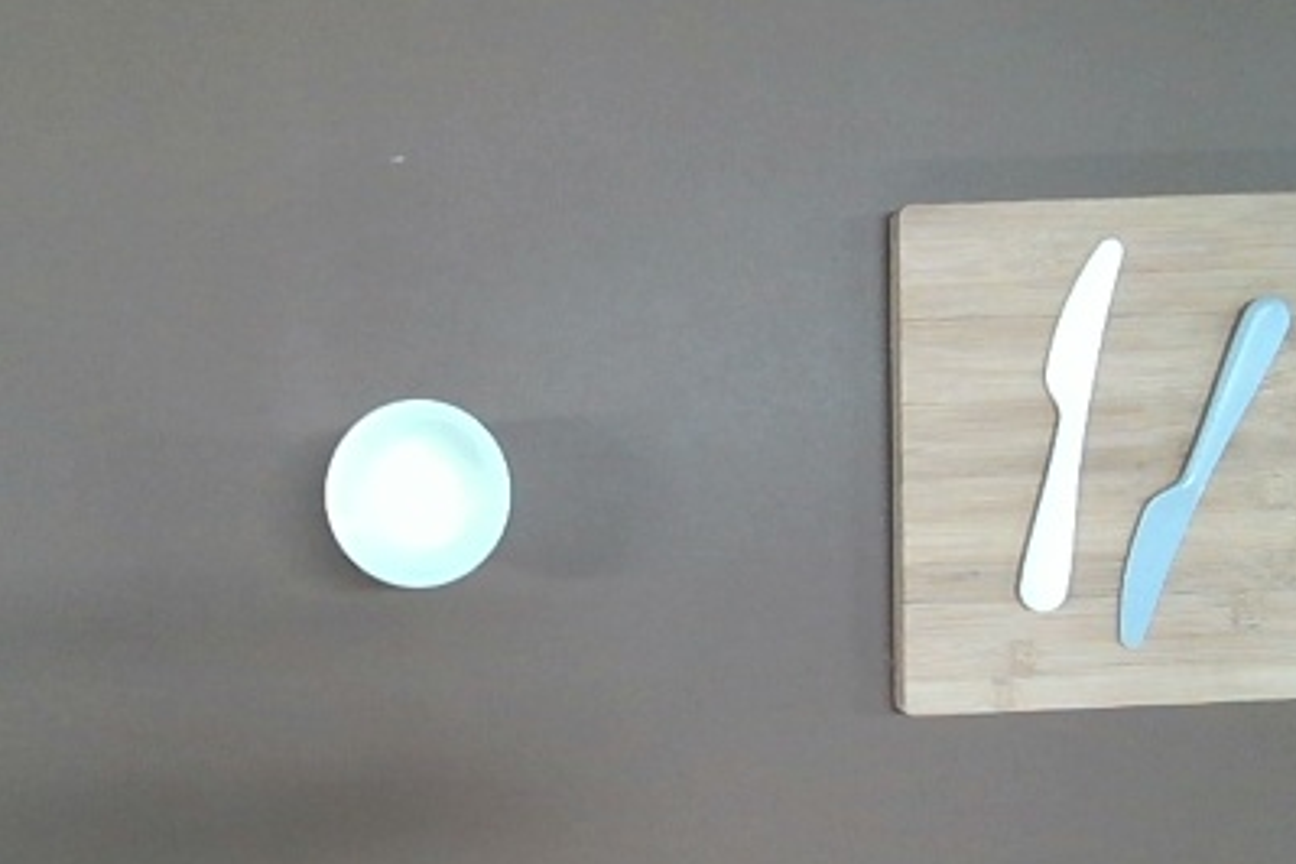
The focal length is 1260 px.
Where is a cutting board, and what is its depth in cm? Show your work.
Pixel: (1294, 596)
Edge pixels: (1239, 195), (1254, 701)
Size in the image = sqrt((1254 - 1239)^2 + (701 - 195)^2) = 506 px
True size ≈ 23.9 cm
Depth = focal length * true size / size in the image = 1260 * 23.9 / 506 = 59.5 cm
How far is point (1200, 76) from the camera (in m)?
0.577
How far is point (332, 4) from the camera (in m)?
0.564
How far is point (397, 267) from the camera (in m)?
0.579
